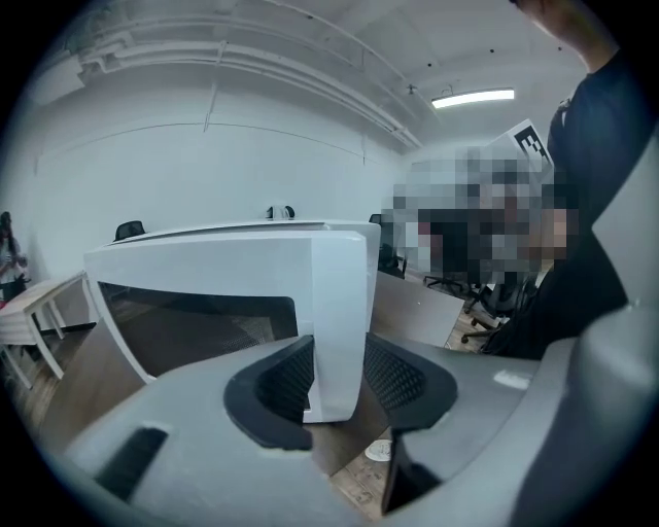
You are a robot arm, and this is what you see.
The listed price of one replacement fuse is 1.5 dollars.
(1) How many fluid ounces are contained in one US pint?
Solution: 16 US fluid ounces
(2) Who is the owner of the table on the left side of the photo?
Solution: The photo does not show who owns the table, so this cannot be determined.
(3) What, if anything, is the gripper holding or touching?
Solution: The gripper's fingers are positioned on either side of the edge of a white, box-like appliance, although firm contact cannot be confirmed.
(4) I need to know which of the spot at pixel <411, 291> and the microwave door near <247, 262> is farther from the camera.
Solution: the spot at pixel <411, 291>
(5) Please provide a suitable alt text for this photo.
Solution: A fisheye view from a gripper with black textured fingers facing a white appliance with a dark window in a white-walled room.
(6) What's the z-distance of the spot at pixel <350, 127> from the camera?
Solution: 2.16 m
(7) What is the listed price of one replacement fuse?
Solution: 1.5 dollars
